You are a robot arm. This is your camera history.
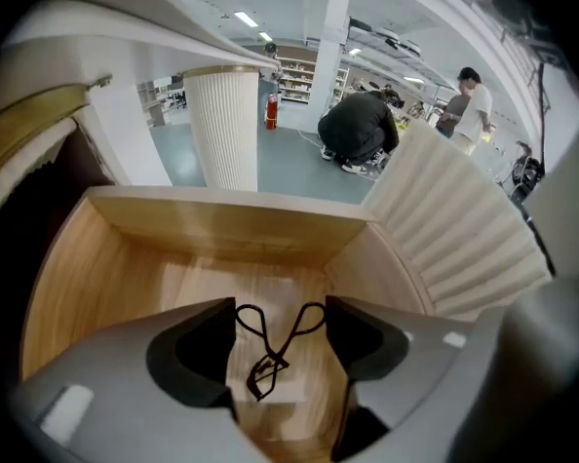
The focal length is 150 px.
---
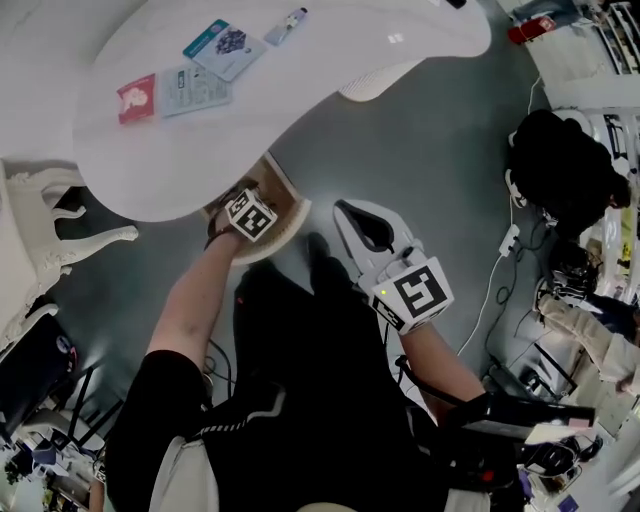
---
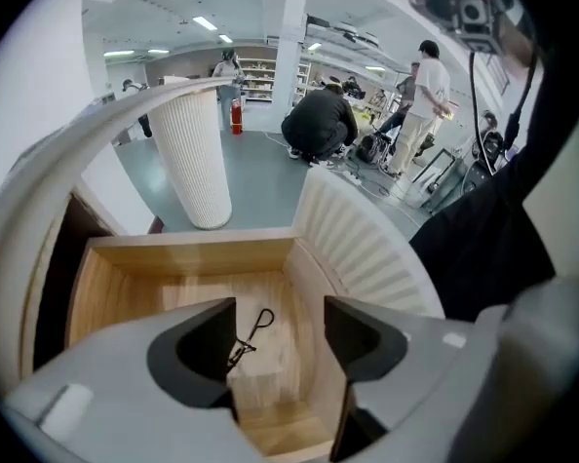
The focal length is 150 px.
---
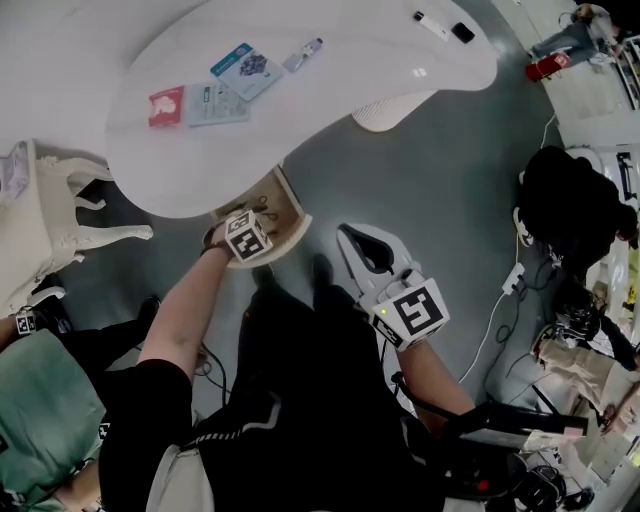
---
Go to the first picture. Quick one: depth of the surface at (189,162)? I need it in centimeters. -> around 114.3 cm
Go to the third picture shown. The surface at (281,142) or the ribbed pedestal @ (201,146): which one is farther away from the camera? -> the surface at (281,142)
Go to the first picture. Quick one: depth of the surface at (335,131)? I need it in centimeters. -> around 107.7 cm
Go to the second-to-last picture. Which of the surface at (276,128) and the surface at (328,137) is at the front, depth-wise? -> the surface at (328,137)
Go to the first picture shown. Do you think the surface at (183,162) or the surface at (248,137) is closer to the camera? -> the surface at (248,137)
